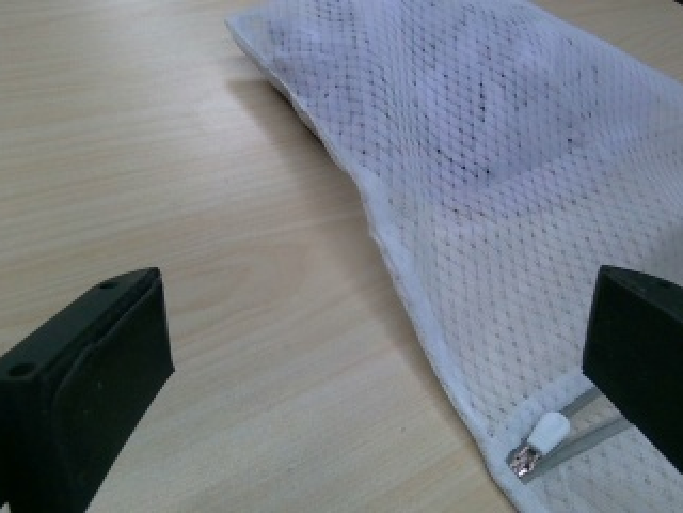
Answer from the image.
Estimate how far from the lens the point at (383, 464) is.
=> About 16.4 cm.
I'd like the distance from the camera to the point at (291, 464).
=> About 15.8 cm.
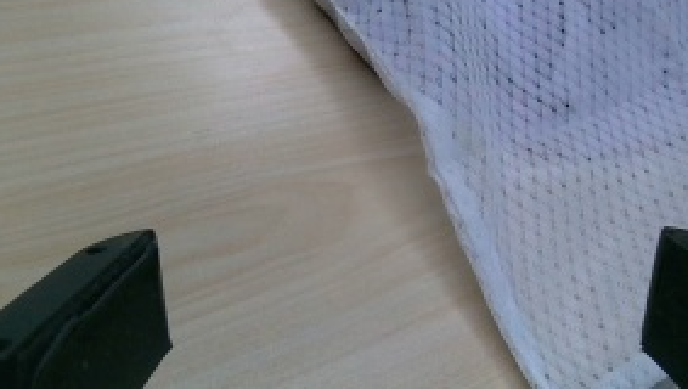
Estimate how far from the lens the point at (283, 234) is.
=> About 19.2 cm.
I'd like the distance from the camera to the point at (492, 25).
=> About 24.0 cm.
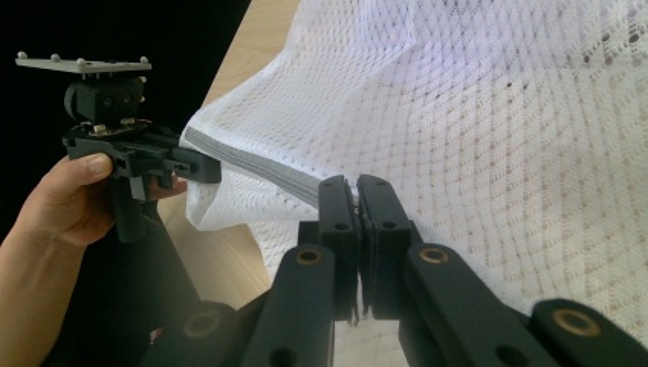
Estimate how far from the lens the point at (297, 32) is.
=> About 26.9 cm.
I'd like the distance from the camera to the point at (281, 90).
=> About 24.1 cm.
